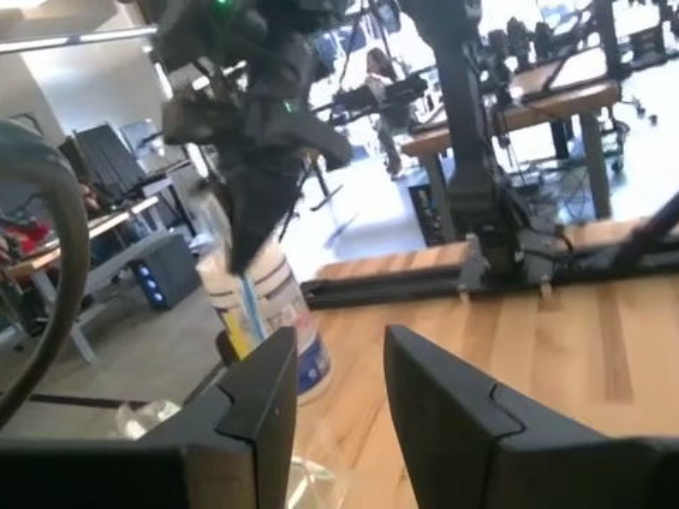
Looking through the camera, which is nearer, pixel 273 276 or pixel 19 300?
pixel 273 276

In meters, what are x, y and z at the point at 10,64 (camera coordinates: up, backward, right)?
(1.942, -4.382, -3.350)

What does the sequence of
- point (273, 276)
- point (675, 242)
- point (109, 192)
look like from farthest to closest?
point (109, 192)
point (675, 242)
point (273, 276)

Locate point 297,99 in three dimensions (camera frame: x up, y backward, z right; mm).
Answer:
(123, -365, -34)

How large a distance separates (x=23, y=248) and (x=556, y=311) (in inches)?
150.60

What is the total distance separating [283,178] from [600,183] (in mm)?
1873

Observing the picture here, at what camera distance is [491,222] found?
24.60 inches

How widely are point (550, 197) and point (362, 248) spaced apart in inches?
51.55

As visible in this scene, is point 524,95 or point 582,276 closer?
point 582,276

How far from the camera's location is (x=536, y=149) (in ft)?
10.363

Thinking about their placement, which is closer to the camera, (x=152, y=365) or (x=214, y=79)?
(x=214, y=79)

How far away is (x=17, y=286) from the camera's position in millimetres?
3351

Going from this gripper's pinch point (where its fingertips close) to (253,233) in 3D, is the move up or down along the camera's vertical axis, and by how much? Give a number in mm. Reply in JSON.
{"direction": "up", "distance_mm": 36}

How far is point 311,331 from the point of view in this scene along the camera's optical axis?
0.585 m

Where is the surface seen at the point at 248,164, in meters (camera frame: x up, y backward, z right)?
(0.067, -0.337, -0.068)

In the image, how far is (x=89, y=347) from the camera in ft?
11.386

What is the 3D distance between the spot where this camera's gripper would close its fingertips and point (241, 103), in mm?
276

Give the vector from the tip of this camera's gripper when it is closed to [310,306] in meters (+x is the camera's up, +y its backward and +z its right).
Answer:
(-0.073, -0.718, -0.055)

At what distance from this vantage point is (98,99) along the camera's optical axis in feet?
15.910

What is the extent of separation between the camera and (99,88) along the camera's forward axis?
4.853 metres

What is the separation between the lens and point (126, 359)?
314.9 cm

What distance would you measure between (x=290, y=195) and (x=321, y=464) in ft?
0.984

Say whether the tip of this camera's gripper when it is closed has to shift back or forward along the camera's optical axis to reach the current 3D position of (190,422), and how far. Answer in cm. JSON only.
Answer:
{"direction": "back", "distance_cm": 4.9}

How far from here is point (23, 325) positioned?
11.526ft

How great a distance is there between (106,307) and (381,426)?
4.626 m

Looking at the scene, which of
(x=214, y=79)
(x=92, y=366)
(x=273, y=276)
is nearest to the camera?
(x=214, y=79)

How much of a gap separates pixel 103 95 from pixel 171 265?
8.088 feet
